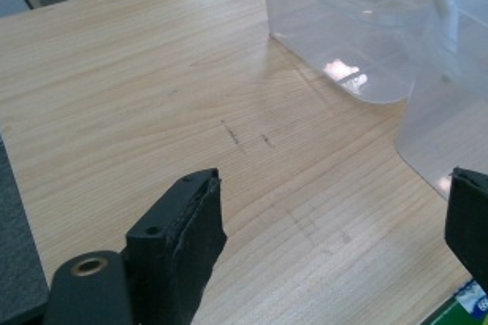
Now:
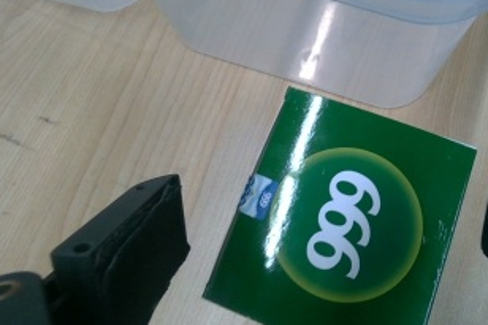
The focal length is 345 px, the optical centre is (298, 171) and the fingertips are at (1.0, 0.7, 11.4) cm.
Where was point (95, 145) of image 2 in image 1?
[290, 177]
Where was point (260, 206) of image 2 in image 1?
[478, 308]
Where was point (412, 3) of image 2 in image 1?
out of view
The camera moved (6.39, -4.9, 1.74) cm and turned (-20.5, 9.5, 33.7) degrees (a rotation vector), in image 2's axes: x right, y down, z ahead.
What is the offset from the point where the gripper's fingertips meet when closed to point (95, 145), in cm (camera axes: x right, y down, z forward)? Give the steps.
In image 1: (290, 177)
Lens distortion: small
Corrected for the turn = (290, 177) rotated by (20.5, -9.5, -33.7) degrees = (200, 76)
Disparity in x = 200 − 95 = 105 px
Pixels from centre = 200 − 298 = -98 px
Depth = (focal length × move right − pixels from centre × move ahead) ÷ disparity = (345 × 6.39 − (-98) × 1.74) ÷ 105 = (2204.55 − (-170.52)) ÷ 105 = 2375.07 ÷ 105 = 22.6 cm
Right of the camera = (x − centre x) × depth ÷ focal length = (95 − 298) × 22.6 ÷ 345 = -13.3 cm
Down from the camera = (y − centre y) × depth ÷ focal length = (145 − 171) × 22.6 ÷ 345 = -1.7 cm
Offset = (right, down, depth) − fingertips = (-13.3, -1.7, 22.6) − (1.0, 0.7, 11.4) = (-14.3, -2.4, 11.2) cm
Would the fingertips close on that exact spot? no
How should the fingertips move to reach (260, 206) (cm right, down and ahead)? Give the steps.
In image 1: (478, 308)
Lens distortion: small
Corrected for the turn = (478, 308) rotated by (20.5, -9.5, -33.7) degrees = (417, 86)
Disparity in x = 417 − 260 = 157 px
Pixels from centre = 417 − 298 = 119 px
Depth = (focal length × move right − pixels from centre × move ahead) ÷ disparity = (345 × 6.39 − 119 × 1.74) ÷ 157 = (2204.55 − 207.06) ÷ 157 = 1997.49 ÷ 157 = 12.7 cm
Right of the camera = (x − centre x) × depth ÷ focal length = (260 − 298) × 12.7 ÷ 345 = -1.4 cm
Down from the camera = (y − centre y) × depth ÷ focal length = (206 − 171) × 12.7 ÷ 345 = 1.3 cm
Offset = (right, down, depth) − fingertips = (-1.4, 1.3, 12.7) − (1.0, 0.7, 11.4) = (-2.4, 0.6, 1.3) cm
Would the fingertips close on that exact spot? maybe
